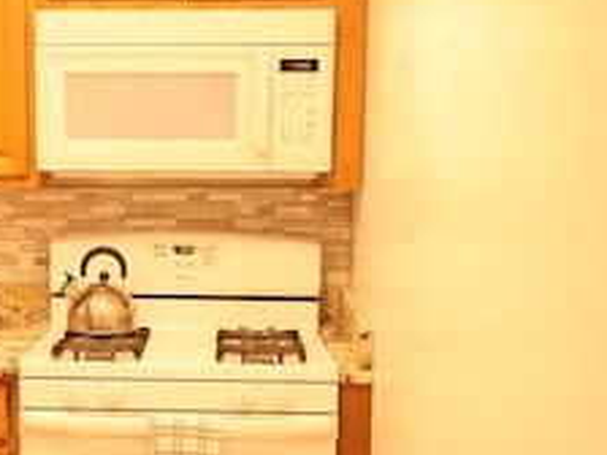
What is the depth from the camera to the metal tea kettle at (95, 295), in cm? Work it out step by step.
Opposite edges: (103, 243), (103, 336)
Actual size across the line of sight ~ 25.0 cm
Size in pixels = 336 - 243 = 93 px
Focal length ~ 1130 px
Depth = focal length * actual size / size in pixels = 1130 * 25.0 / 93 = 303.8 cm
